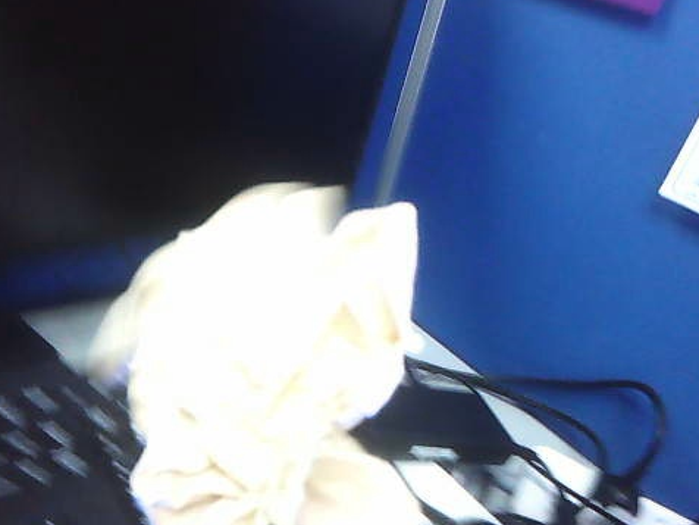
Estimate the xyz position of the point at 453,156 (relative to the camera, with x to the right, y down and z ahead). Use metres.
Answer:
(0.104, -0.106, 0.671)

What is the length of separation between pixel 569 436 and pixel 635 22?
358 millimetres

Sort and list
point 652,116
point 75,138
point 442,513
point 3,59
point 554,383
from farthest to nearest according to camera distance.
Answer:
point 554,383 → point 652,116 → point 442,513 → point 75,138 → point 3,59

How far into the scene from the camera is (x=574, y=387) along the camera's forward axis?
0.613 metres

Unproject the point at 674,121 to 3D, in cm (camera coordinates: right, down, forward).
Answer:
(24.3, -10.5, 50.1)

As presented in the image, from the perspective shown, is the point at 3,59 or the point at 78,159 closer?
the point at 3,59

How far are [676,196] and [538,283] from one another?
152mm

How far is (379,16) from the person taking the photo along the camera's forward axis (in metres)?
0.402

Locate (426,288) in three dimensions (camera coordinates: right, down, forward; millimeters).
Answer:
(85, 29, 732)

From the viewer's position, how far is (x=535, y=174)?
23.79 inches

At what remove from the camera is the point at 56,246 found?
0.346m

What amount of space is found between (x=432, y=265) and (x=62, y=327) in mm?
375

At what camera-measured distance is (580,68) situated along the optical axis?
55.0cm

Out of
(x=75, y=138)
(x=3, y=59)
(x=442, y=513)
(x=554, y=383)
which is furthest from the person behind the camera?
(x=554, y=383)

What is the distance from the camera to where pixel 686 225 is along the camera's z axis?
513 mm

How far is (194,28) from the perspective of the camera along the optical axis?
32.7 centimetres

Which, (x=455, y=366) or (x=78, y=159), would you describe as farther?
(x=455, y=366)

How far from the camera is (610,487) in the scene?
1.704 feet

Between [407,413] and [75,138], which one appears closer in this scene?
[75,138]

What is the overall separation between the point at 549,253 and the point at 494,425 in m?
0.182

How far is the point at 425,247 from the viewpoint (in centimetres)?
72.3

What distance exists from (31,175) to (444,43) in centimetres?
44.8

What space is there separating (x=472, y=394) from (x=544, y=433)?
0.455 feet
